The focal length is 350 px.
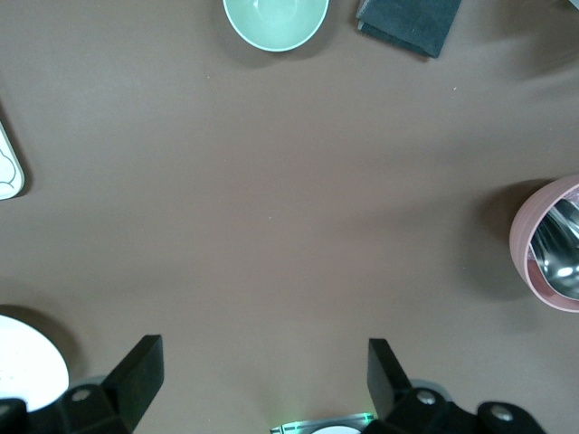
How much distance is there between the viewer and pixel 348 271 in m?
0.55

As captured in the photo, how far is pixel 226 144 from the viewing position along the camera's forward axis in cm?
48.7

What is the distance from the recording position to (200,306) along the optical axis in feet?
1.86

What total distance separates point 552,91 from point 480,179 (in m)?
0.14

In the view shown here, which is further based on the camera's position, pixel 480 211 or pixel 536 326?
pixel 536 326

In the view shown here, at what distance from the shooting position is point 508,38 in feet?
1.48

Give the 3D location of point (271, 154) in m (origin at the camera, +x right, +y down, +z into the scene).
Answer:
(-0.028, -0.090, 0.492)

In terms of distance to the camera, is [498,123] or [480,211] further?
[480,211]

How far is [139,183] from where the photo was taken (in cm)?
50.1

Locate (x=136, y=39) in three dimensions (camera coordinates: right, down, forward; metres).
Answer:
(-0.198, -0.228, 0.442)

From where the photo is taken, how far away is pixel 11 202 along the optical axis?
50.6 cm

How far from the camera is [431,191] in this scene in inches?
20.26

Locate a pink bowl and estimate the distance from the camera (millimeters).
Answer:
(520, 240), 471 millimeters

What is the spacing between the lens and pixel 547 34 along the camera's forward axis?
451 millimetres

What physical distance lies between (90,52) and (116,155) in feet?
0.44

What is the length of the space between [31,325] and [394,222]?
0.61 m

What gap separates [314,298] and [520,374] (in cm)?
41.1

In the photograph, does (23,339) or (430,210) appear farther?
(23,339)
